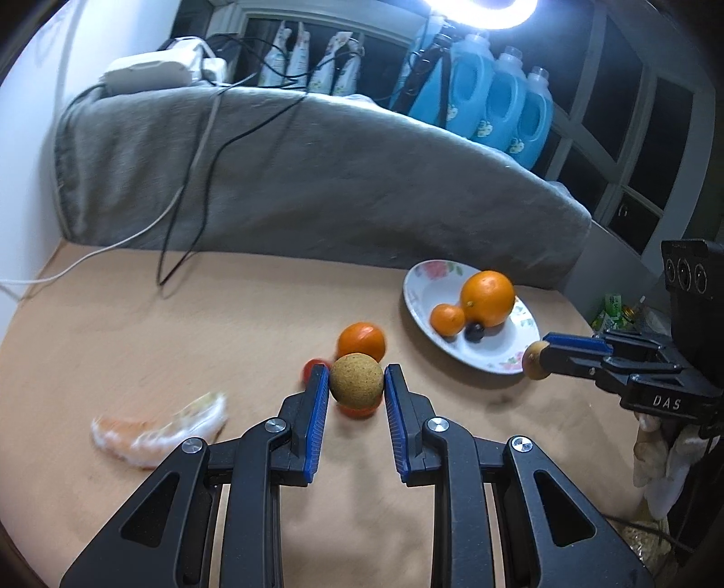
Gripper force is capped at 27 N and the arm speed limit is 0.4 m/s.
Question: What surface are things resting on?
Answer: They are resting on a light brown tabletop.

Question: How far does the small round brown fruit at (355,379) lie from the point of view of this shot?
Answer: 11.2 centimetres

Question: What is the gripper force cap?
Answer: The gripper force is capped at 27 N.

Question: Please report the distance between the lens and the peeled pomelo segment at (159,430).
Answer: 12.8 centimetres

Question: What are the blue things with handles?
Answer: Large plastic bottles

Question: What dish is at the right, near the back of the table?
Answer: Plate

